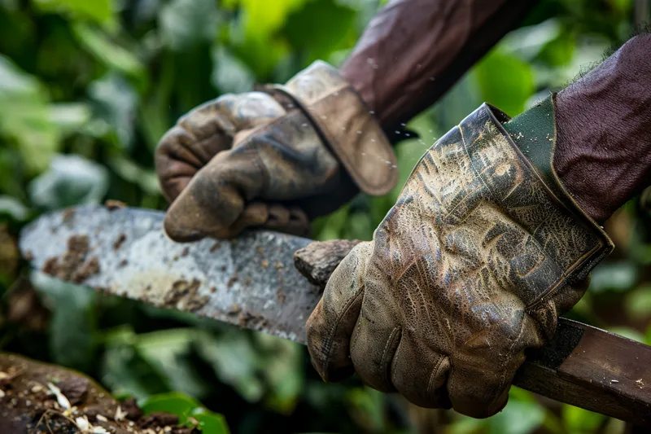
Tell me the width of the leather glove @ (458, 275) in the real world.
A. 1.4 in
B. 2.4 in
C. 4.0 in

C.

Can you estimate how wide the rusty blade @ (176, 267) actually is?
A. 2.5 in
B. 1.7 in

A.

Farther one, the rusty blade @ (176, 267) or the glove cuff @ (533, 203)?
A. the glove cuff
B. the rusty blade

B.

